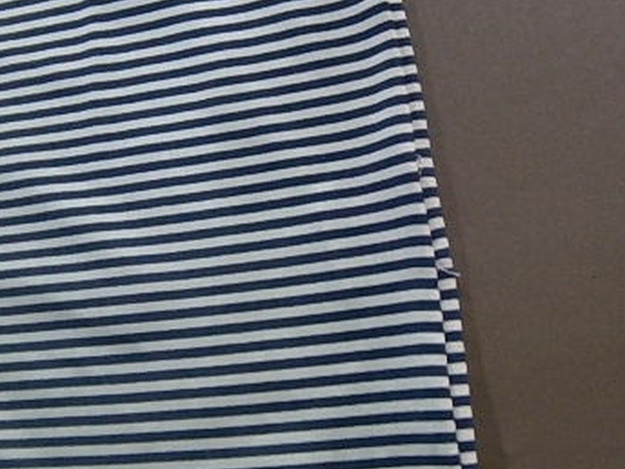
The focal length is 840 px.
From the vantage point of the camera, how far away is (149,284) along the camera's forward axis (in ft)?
0.918

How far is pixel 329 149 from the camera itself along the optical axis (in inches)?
10.56

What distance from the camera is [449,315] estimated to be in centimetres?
24.4

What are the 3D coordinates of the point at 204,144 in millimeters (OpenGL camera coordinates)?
(-35, 30, -283)

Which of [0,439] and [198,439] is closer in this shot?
[198,439]

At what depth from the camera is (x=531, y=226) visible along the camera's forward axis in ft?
0.805

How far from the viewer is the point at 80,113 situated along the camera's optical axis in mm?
300

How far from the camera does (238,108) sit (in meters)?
0.281

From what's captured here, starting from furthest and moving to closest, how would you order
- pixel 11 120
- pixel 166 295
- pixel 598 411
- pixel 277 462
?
pixel 11 120, pixel 166 295, pixel 277 462, pixel 598 411

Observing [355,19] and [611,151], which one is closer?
[611,151]

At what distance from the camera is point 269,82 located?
0.915ft

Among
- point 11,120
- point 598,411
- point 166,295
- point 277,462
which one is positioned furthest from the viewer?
point 11,120

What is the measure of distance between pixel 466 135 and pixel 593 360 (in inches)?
3.07

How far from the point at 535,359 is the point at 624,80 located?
8.7 cm

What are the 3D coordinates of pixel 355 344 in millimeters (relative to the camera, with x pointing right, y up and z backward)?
(13, -33, -254)

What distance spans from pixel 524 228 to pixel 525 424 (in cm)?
5.7

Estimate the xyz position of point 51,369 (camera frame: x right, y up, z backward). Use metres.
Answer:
(-0.084, -0.044, -0.288)

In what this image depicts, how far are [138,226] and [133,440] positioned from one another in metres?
0.068

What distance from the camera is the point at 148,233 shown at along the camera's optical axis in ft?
0.931

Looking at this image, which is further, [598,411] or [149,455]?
[149,455]

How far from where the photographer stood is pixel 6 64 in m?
0.315

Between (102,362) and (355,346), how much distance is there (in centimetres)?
8.5

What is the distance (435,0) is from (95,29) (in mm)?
120
